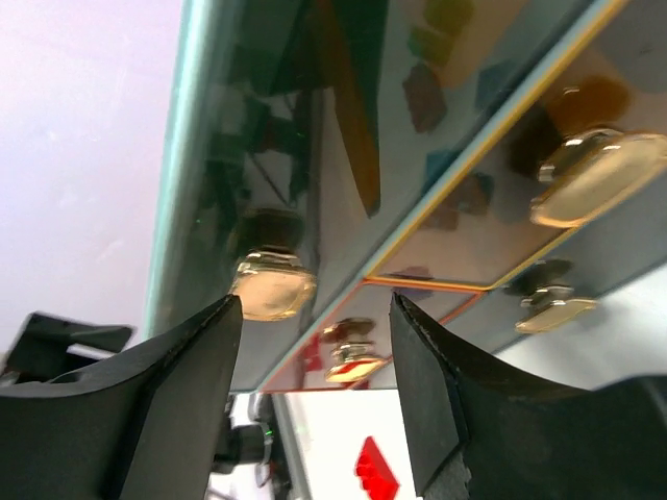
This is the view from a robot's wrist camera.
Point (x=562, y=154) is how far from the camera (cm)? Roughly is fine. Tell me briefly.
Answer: Somewhere near 12cm.
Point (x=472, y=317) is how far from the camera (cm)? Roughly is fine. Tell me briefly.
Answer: Somewhere near 23cm.
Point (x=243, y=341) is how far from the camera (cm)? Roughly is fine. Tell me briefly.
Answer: Somewhere near 21cm.
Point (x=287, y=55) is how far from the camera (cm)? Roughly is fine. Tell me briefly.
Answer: Somewhere near 9cm.
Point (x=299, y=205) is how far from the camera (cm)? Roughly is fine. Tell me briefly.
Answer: Somewhere near 13cm.
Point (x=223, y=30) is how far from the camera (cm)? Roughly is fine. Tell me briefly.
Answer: Somewhere near 8cm.
